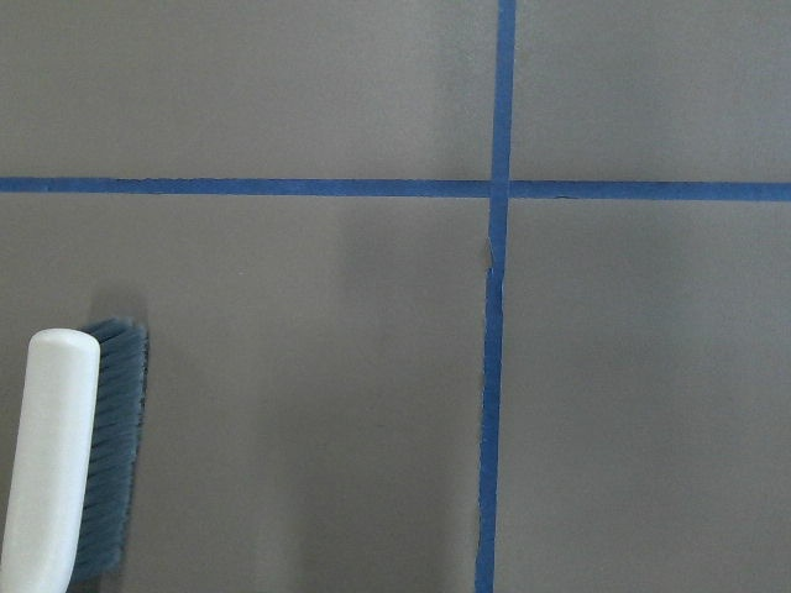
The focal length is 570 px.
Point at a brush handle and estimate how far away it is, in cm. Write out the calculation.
Pixel: (62, 376)
Edge pixels: (15, 458), (87, 468)
Size in pixels = sqrt((87 - 15)^2 + (468 - 458)^2) = 73 px
Physical size ≈ 3.7 cm
Depth = focal length * physical size / size in pixels = 570 * 3.7 / 73 = 28.9 cm
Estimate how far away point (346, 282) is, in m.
0.337
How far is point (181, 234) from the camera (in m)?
0.354
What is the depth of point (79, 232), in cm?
36.3
